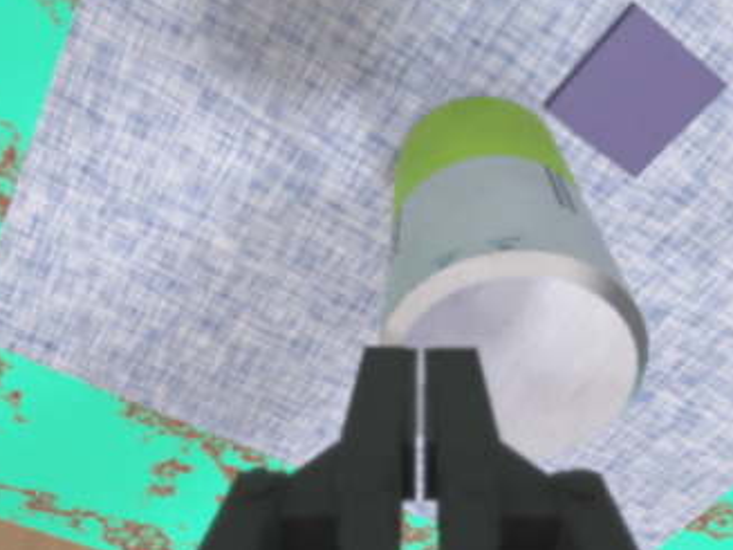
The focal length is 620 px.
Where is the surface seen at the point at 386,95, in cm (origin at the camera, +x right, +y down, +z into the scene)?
(0.8, -6.9, 23.6)

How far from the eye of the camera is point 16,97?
0.251 m

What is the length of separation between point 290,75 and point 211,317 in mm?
124

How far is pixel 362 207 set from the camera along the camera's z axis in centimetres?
26.4

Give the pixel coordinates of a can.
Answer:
[509,275]

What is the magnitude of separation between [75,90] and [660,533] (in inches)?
14.94

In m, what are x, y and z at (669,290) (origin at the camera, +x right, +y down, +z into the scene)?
(0.138, 0.007, 0.273)

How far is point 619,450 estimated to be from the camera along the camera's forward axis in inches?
13.00

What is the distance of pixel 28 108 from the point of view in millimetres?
253

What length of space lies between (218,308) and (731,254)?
233 millimetres

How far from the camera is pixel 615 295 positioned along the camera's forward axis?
136 millimetres

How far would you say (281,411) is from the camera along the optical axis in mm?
332

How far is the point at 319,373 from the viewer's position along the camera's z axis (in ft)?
1.038

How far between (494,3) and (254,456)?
0.855 ft

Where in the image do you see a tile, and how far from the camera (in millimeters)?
(635, 90), 218 millimeters

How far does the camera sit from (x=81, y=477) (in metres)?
0.371
